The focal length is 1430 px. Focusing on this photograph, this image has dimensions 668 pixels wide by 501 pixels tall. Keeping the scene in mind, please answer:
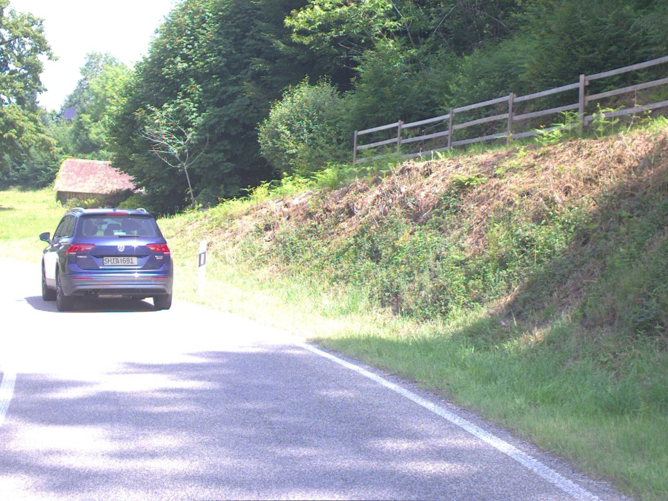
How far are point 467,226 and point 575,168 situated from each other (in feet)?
8.56

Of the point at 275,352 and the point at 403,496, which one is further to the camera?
the point at 275,352

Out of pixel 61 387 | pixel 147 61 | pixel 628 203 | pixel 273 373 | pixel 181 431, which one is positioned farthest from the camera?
pixel 147 61

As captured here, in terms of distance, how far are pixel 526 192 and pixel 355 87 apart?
27577mm

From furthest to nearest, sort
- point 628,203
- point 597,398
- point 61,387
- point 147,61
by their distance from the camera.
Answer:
point 147,61 → point 628,203 → point 61,387 → point 597,398

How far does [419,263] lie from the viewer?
954 inches

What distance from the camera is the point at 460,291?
21631 mm

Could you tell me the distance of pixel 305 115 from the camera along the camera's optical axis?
4362 cm

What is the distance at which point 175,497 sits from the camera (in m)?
7.80

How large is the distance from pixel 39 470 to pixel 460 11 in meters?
37.5

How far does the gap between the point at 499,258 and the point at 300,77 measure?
1099 inches

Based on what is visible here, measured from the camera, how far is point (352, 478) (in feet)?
27.7

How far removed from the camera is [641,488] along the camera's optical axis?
786 centimetres

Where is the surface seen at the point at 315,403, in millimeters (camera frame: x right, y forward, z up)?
(-157, 11879, -1258)

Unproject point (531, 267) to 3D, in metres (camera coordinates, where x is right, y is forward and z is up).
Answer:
(2.76, 20.04, -0.23)

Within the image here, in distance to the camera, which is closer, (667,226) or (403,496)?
(403,496)

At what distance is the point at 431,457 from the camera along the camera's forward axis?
29.7 ft

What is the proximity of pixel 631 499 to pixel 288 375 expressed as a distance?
624 centimetres

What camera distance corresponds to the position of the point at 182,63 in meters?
53.0

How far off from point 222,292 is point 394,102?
16.2 metres

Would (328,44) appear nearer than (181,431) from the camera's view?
No

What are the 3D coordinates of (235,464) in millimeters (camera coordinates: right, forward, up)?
(-607, 8826, -1309)

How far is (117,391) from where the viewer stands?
1247 cm
